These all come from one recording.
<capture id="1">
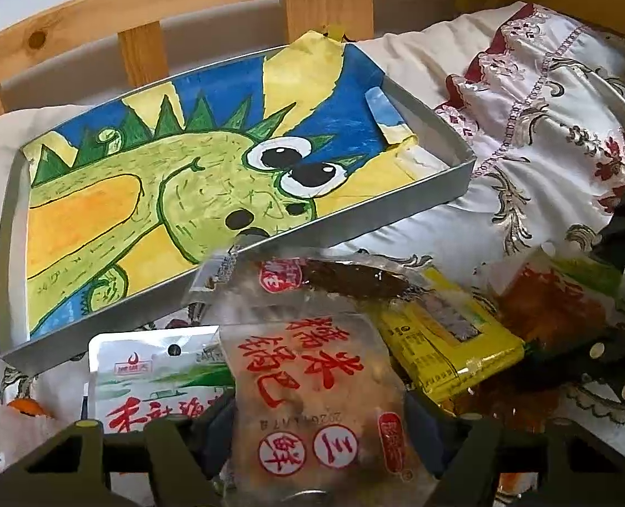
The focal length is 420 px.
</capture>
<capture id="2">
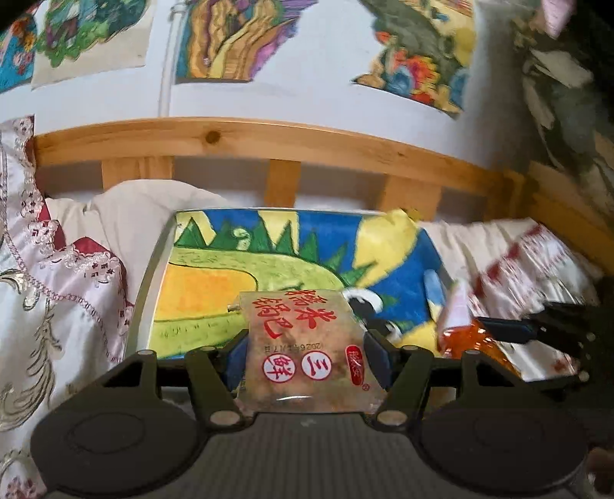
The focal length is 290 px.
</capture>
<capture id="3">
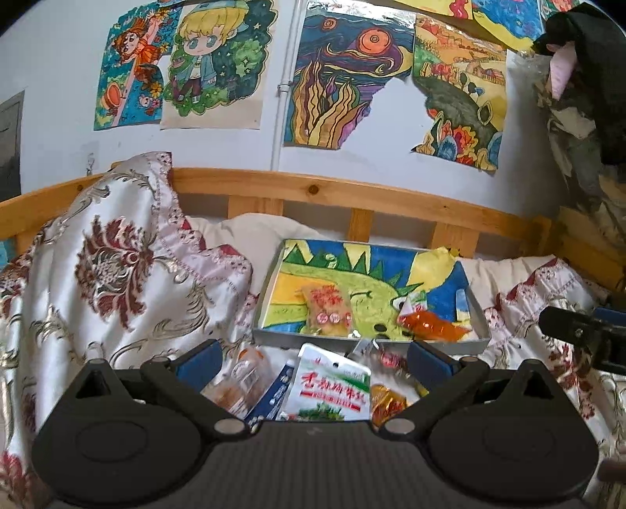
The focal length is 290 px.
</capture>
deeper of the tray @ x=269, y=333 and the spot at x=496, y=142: the spot at x=496, y=142
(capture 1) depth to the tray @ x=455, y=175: 27.2 cm
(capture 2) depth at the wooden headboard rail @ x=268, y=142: 36.5 cm
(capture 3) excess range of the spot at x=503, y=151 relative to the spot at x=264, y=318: 13.1 cm
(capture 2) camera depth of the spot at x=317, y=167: 41.3 cm
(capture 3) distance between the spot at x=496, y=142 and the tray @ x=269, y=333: 67.3 cm
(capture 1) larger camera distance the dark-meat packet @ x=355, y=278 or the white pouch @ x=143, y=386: the dark-meat packet
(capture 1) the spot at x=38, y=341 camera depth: 20.5 cm
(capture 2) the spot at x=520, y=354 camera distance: 27.2 cm
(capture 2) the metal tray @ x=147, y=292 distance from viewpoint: 26.9 cm
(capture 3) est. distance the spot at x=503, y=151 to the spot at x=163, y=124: 84.2 cm
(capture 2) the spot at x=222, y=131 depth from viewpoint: 34.3 cm
